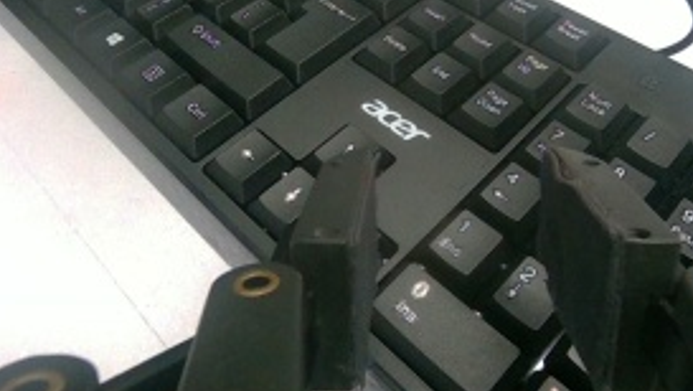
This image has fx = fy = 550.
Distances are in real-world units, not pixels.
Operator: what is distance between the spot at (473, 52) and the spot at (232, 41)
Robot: 76 millimeters
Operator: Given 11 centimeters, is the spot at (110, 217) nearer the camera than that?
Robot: no
